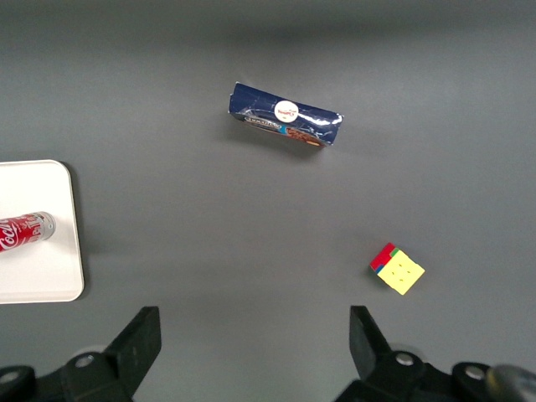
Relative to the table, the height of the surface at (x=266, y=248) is 0.0 centimeters.
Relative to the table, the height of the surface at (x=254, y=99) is 12.6 centimeters.
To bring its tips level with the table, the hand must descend 42.8 centimeters.
